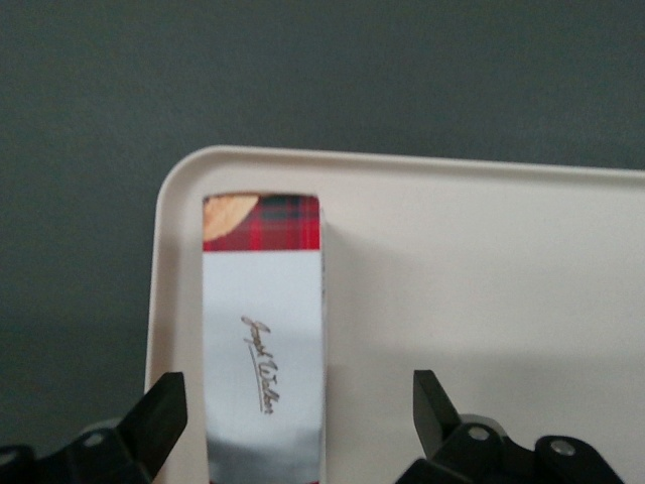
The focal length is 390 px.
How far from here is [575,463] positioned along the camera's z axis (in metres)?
0.09

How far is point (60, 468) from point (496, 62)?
24.5cm

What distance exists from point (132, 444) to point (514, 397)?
18.2 centimetres

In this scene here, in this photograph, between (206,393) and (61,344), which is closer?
(206,393)

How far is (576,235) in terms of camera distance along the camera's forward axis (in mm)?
204

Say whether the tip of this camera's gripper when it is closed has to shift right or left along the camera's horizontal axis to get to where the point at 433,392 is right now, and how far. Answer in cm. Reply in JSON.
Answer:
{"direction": "right", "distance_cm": 4.7}

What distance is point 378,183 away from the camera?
206mm

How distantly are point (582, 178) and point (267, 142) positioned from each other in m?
0.17

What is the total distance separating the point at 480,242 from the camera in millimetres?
205

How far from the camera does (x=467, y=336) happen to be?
0.672 ft

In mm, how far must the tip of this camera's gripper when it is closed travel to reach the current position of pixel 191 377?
76

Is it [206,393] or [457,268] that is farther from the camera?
[457,268]

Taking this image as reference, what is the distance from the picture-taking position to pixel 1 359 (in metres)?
0.21

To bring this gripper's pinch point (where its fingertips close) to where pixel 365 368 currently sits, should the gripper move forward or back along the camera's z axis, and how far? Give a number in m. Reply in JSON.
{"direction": "forward", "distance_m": 0.042}

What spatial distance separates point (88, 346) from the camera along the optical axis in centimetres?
20.8

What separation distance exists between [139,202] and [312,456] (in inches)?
6.24

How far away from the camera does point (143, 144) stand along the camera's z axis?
8.20 inches

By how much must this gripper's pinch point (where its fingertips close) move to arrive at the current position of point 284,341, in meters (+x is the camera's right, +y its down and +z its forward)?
(0.000, -0.024, -0.046)

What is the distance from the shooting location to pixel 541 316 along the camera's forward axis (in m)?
0.20

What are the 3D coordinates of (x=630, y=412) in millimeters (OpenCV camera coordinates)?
(159, 86, 203)

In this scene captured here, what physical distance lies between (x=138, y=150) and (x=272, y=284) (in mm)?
139

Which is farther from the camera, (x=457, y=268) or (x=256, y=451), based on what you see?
(x=457, y=268)

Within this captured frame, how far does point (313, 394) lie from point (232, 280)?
4.2cm

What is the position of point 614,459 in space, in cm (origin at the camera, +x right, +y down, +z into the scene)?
(15.1, 11.1, 20.4)

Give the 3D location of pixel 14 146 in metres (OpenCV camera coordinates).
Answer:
(-0.167, -0.054, 0.209)
